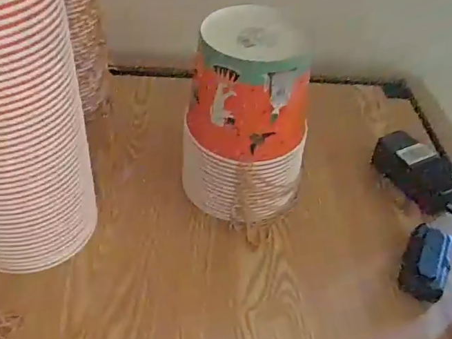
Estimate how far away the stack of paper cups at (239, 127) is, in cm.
61.2
